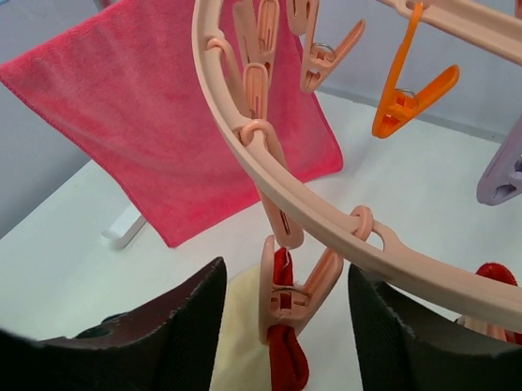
Taken left-right from the claw, the pink cloth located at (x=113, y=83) is located 17.8 cm left.
The pink cloth lies ahead of the gripper tips, along the gripper axis, by 26.0 cm.
In this image, the depth of the red sock located at (x=288, y=358) is roughly 14.0 cm.
